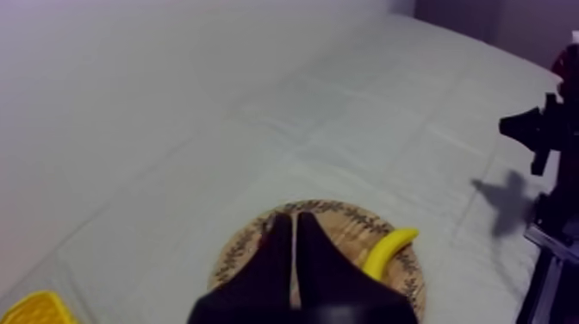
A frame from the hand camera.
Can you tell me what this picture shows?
A dark gripper reaches over a round, leaf-rimmed plate with a yellow banana-shaped object on it, set on a white-covered surface with a yellow item at the lower left and dark equipment at the right.
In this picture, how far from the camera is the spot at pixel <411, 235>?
about 49.3 cm
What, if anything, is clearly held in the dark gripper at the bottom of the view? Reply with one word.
Nothing
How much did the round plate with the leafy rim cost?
The photo can't tell me what the plate cost.
